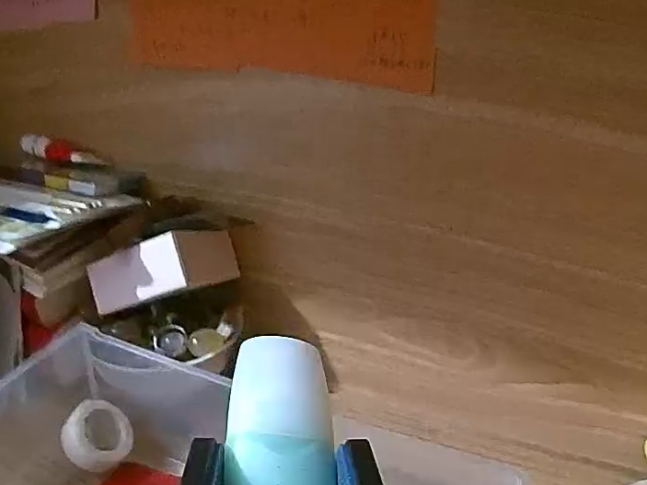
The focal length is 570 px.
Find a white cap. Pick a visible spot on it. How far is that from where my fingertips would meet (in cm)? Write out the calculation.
Where the fingertips would meet: pixel (278, 476), depth: about 12.9 cm
White cap: pixel (282, 395), depth: about 12.9 cm
Ahead = object depth - fingertip depth = 12.9 - 12.9 = 0.0 cm
Right of the fingertips: about 0.1 cm
Down from the fingertips: about -1.9 cm
Straight-line distance = sqrt(ahead^2 + right^2 + down^2) = sqrt(0.0^2 + 0.1^2 + (-1.9)^2) = 1.9 cm
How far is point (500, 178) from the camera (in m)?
0.290
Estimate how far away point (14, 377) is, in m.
0.277
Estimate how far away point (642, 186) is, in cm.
25.2
